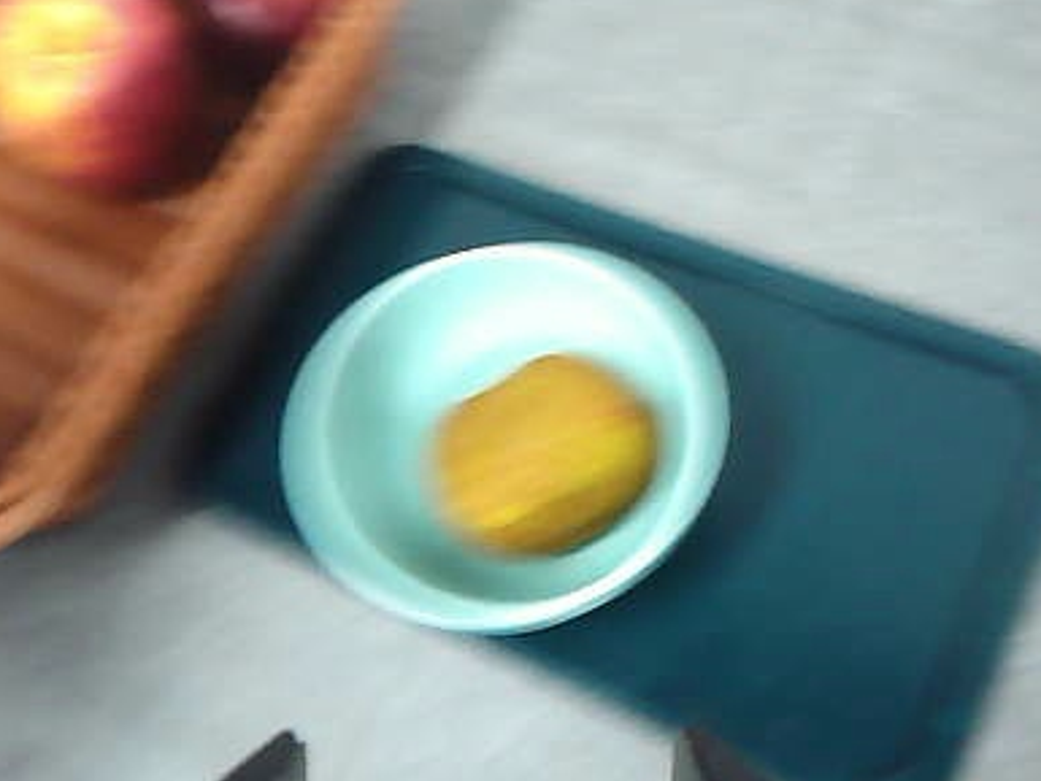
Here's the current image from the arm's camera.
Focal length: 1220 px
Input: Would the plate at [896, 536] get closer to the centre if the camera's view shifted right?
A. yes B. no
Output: A
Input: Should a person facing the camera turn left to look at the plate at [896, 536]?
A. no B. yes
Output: B
